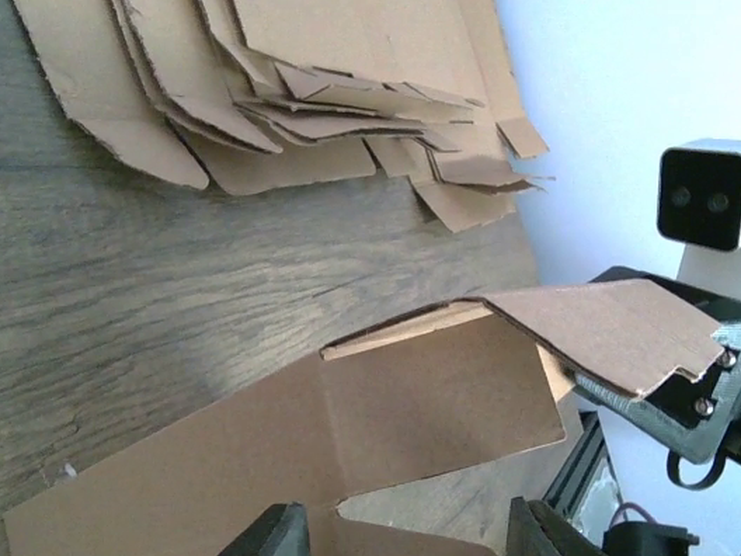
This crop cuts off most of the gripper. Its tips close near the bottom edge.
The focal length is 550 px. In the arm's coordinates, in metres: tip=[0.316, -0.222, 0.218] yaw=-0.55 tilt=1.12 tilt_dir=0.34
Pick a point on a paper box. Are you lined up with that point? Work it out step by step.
Paper box: at (452, 386)
Going straight down, the gripper lands at: (315, 534)
Gap right in the image ~ 0.016 m
Gap up in the image ~ 0.030 m
Image right, in the arm's axes = (cos(yaw), sin(yaw)) = (cos(-0.55), sin(-0.55)) = (0.853, -0.523)
Image up, in the arm's axes = (-sin(yaw), cos(yaw)) = (0.523, 0.853)
Move = gap right * image right + gap up * image up = 0.016 * (0.853, -0.523) + 0.030 * (0.523, 0.853) = (0.029, 0.017) m
Goal = tip + move = (0.316, -0.222) + (0.029, 0.017) = (0.345, -0.205) m
Length of the move = sqrt(0.029**2 + 0.017**2) = 0.034 m
Lined up (within 0.02 m)? 0.034 >= 0.02, so no
